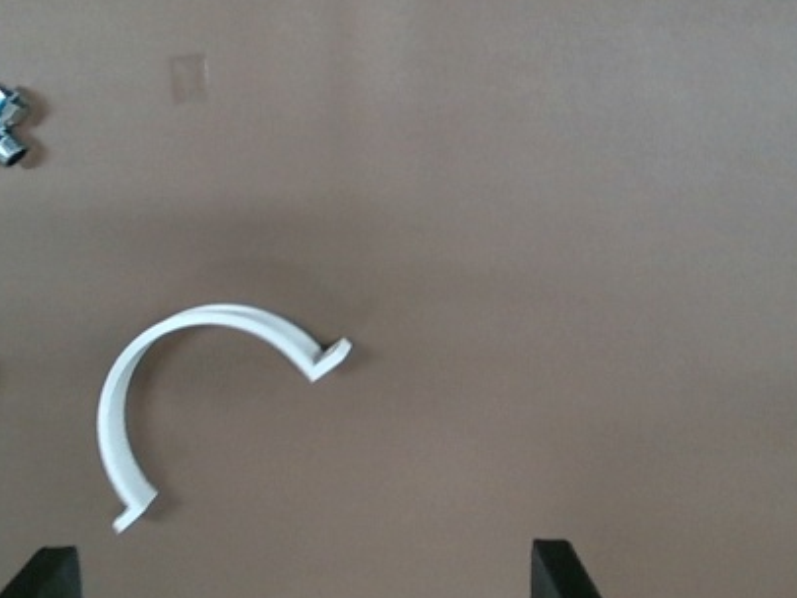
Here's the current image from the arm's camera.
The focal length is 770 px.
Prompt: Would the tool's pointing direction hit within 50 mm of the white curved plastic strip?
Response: yep

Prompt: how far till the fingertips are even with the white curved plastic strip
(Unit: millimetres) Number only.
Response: 307

